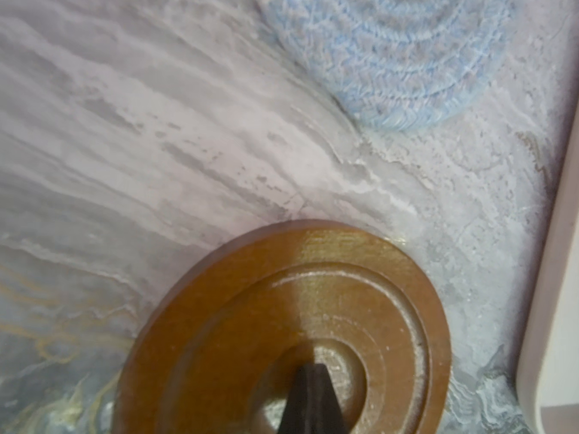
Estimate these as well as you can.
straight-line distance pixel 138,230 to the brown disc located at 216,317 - 3.1 centimeters
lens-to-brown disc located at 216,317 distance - 8.1 centimeters
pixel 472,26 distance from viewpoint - 9.8 centimeters
